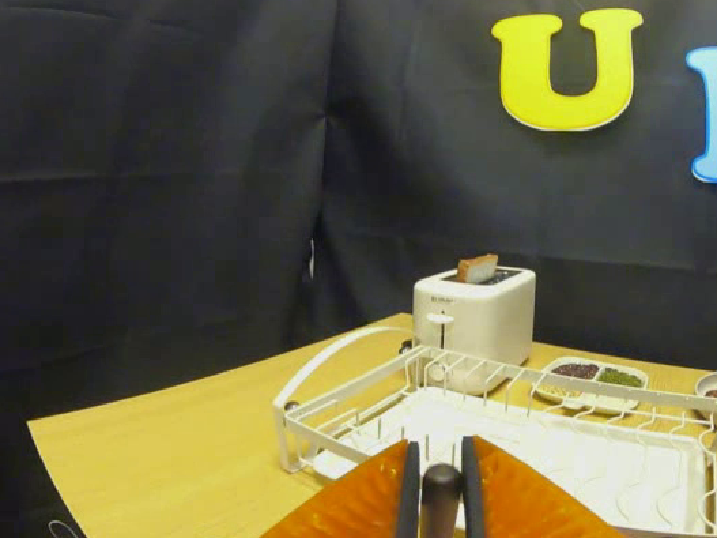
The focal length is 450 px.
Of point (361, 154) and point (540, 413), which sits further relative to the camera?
point (361, 154)

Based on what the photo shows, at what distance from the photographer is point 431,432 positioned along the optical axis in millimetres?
466

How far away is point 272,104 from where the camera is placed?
3.520 feet

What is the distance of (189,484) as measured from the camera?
377 millimetres

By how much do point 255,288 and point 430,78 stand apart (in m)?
0.737

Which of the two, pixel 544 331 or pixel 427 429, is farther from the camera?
pixel 544 331

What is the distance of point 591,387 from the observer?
449 millimetres

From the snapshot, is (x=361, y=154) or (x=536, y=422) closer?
(x=536, y=422)

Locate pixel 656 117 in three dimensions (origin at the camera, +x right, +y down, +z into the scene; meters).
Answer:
(0.543, -0.333, 0.655)

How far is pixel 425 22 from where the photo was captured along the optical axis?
98.1 centimetres

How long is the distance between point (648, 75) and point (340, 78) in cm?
83.0

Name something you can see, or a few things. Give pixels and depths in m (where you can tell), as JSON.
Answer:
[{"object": "rack", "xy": [596, 440], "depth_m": 0.412}, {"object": "orange plate", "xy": [535, 515], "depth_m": 0.088}, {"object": "spoon", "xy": [437, 522]}, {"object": "toaster", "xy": [474, 311], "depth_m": 0.550}, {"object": "worktop", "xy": [174, 467], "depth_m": 0.404}]

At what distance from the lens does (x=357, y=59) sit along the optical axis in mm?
1133

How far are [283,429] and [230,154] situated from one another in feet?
2.717

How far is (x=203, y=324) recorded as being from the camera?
1038 millimetres

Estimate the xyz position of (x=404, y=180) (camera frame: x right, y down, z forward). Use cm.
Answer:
(10.6, -24.3, 104.5)

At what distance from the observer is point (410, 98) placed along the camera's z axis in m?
1.021

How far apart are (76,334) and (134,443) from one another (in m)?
0.505
